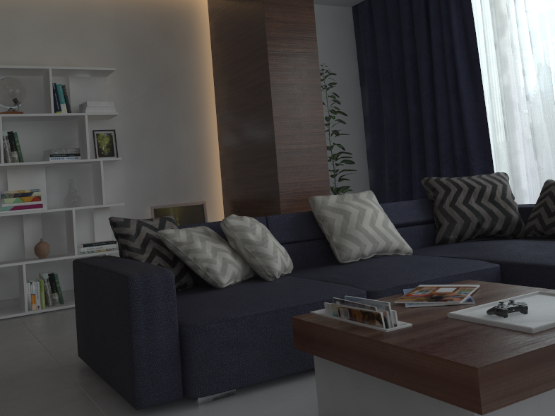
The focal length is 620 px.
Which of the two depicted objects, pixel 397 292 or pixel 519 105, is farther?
pixel 519 105

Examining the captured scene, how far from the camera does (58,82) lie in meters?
5.01

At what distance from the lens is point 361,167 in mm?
6292

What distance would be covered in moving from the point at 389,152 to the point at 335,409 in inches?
166

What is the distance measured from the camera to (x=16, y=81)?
4.60 meters

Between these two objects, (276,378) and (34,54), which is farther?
(34,54)

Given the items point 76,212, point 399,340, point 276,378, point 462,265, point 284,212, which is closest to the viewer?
point 399,340

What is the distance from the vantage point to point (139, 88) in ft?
17.5

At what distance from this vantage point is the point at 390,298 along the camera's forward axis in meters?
2.22

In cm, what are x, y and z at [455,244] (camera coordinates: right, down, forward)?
(107, 22, 377)

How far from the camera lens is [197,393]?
7.64 ft

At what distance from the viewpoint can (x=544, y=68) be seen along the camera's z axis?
4472mm

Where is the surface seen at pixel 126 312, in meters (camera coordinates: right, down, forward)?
(-0.54, 0.37, 2.30)

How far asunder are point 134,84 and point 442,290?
3.83 metres

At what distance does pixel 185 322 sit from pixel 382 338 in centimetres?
93

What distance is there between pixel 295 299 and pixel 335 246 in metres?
0.89

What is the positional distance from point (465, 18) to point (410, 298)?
3.58 meters

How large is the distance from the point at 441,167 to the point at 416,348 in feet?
13.1

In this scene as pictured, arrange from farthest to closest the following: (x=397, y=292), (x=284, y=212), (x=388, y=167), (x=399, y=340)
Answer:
1. (x=388, y=167)
2. (x=284, y=212)
3. (x=397, y=292)
4. (x=399, y=340)

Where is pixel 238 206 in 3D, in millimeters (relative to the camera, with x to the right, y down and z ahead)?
(-328, -15, 5287)

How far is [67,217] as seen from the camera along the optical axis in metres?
4.95

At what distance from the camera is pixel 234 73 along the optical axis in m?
5.13
